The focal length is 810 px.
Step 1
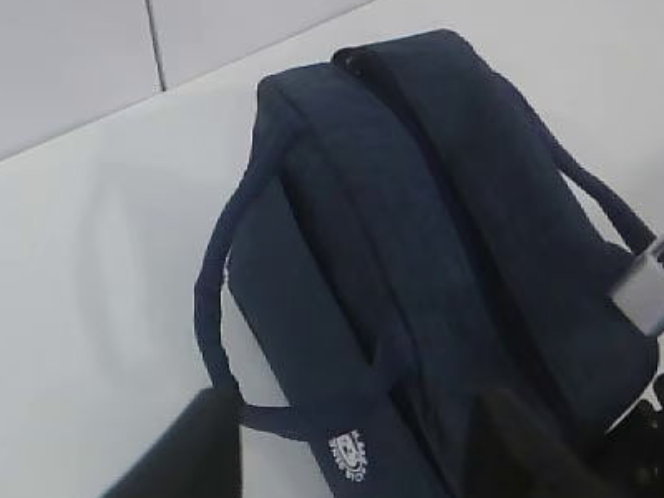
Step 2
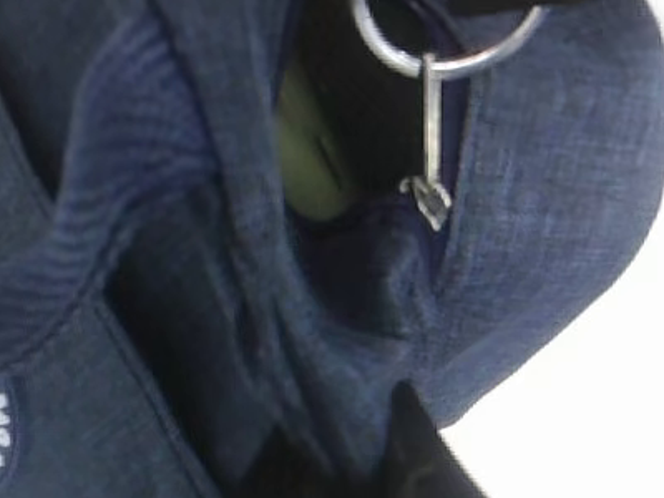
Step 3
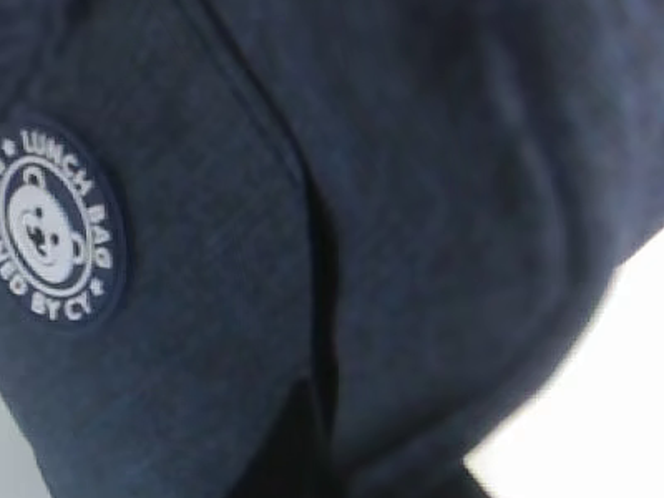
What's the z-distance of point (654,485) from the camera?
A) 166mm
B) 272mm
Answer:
B) 272mm
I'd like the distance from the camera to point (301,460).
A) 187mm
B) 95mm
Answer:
B) 95mm
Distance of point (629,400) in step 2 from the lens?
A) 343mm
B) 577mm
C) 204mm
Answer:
A) 343mm
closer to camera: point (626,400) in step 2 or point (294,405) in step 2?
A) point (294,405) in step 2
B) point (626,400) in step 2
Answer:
A) point (294,405) in step 2
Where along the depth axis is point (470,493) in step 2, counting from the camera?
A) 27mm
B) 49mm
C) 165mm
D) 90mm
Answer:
D) 90mm
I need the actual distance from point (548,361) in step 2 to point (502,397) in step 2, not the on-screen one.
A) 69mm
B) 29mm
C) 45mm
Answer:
B) 29mm
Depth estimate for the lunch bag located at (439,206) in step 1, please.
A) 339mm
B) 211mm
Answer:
A) 339mm
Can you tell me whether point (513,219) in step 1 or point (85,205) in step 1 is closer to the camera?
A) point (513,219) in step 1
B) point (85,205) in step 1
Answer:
A) point (513,219) in step 1
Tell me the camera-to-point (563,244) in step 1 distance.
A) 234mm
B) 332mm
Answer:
B) 332mm
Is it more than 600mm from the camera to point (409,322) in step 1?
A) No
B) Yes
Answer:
A) No
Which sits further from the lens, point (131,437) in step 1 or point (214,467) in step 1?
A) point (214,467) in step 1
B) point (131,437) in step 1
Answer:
B) point (131,437) in step 1
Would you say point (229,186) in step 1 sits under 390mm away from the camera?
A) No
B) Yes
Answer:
A) No
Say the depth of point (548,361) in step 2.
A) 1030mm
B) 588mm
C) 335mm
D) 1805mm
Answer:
C) 335mm
